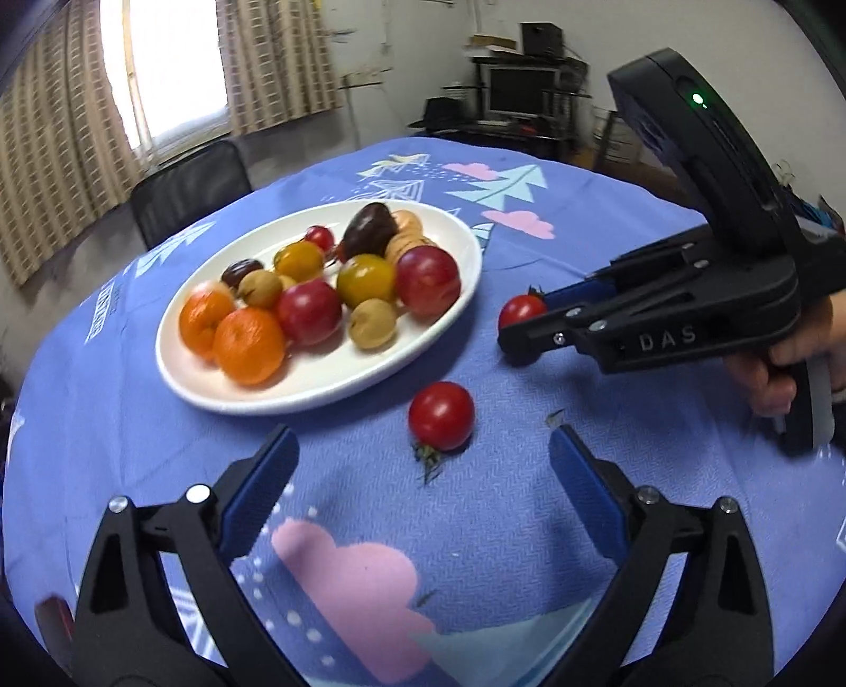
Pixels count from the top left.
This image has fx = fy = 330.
After exchanging the positions of the loose tomato at x=441, y=415 and the monitor, would the camera see the monitor as the more distant of the two? Format: JSON -> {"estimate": "no"}
Looking from the bottom of the picture upward, is the loose tomato at x=441, y=415 seen earlier than the monitor? Format: JSON -> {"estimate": "yes"}
Were the photo printed and hung upside down on a wall, which of the monitor or the loose tomato at x=441, y=415 would be seen nearer the ceiling? Format: JSON -> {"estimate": "the loose tomato"}
Tapping the white plate at x=295, y=404 on its right edge sends it which way, away from the centre or toward the centre of the image? Format: JSON -> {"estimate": "away from the centre"}
With view-space z negative in front of the camera, would the loose tomato at x=441, y=415 or the monitor have a z of smaller magnitude? Answer the monitor or the loose tomato at x=441, y=415. Format: JSON -> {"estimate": "the loose tomato"}
